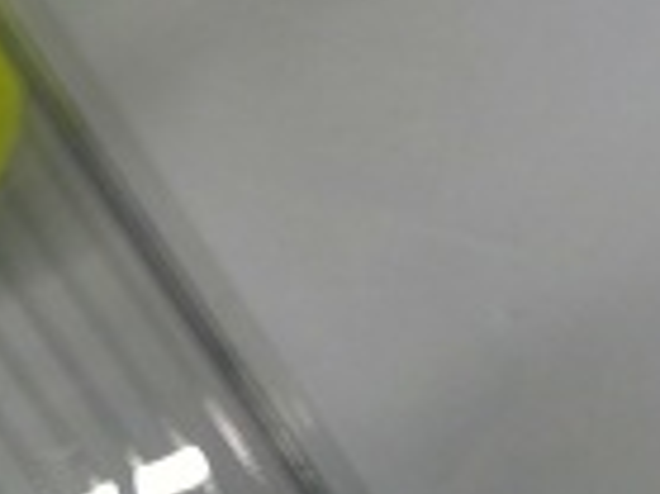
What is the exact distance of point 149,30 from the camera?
20.4 centimetres

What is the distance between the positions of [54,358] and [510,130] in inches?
4.19

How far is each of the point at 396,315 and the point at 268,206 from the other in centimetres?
3.6

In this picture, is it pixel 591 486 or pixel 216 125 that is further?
pixel 591 486

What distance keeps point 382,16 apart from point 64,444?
0.368 feet

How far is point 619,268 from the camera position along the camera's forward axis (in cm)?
22.7

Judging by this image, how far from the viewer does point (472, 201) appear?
22.0cm

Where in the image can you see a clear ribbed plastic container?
(111,491)

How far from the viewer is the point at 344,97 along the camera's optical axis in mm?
212

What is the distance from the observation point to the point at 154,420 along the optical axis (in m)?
0.220

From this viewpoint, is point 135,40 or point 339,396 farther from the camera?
point 339,396

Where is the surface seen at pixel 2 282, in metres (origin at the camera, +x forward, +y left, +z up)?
(0.210, 0.069, -0.008)

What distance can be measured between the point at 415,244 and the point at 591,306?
0.040 m

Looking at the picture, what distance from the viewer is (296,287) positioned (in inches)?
8.61

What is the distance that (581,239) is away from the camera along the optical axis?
0.224m

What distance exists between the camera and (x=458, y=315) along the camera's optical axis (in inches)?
8.84

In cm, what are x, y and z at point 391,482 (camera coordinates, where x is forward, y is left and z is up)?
(23.0, -1.3, -5.1)
